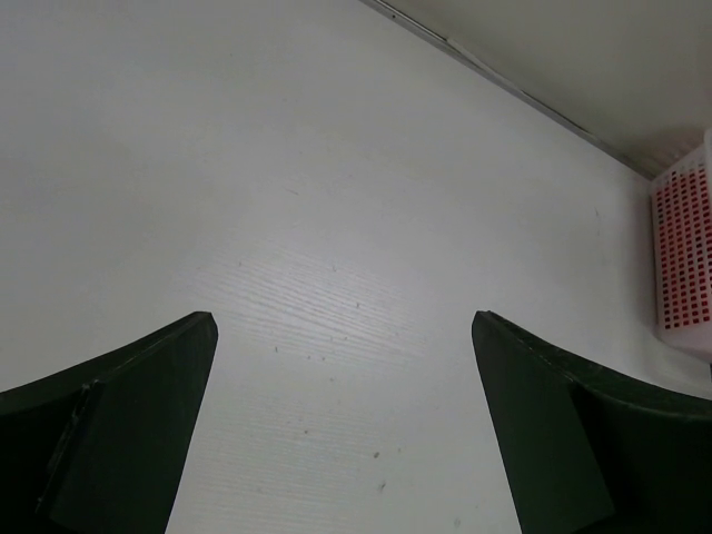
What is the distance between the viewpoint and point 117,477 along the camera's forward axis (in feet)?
0.297

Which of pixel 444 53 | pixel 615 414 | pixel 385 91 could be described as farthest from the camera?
pixel 444 53

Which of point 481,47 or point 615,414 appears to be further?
point 481,47

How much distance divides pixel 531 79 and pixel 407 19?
20.5 cm

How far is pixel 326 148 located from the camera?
0.440 m

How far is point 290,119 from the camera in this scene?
0.429 m

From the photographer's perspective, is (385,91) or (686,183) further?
(686,183)

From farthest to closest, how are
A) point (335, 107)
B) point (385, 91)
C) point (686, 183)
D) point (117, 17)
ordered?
point (686, 183) → point (385, 91) → point (335, 107) → point (117, 17)

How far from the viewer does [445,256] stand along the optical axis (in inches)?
18.77

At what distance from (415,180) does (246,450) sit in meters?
0.319

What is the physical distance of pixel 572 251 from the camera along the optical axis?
579 millimetres

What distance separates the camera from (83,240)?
1.057 feet

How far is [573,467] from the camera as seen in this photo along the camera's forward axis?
3.25 inches

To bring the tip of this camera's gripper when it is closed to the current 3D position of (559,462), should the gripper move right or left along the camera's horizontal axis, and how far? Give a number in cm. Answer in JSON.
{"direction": "right", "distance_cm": 4.7}

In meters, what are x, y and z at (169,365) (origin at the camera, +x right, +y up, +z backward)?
(-0.050, -0.024, -0.115)

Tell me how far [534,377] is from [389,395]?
1.047 feet

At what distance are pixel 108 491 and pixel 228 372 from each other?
0.267 m

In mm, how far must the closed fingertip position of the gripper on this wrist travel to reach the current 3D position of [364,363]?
262

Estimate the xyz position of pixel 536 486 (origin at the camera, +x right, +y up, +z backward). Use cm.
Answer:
(4.1, -4.9, -10.0)

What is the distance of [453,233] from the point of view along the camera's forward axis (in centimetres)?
49.0

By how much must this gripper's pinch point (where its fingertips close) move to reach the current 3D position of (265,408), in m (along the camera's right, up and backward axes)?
(-0.070, -0.094, -0.204)

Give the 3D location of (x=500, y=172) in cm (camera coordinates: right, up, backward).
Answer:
(17.9, 12.7, -55.1)

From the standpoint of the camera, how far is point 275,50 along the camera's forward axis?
441 mm

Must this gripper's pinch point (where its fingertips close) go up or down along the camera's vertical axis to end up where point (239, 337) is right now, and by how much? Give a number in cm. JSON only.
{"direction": "down", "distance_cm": 3.7}

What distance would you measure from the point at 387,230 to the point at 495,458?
0.259 meters

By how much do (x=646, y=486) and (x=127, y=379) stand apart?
3.86 inches

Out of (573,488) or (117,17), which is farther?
(117,17)
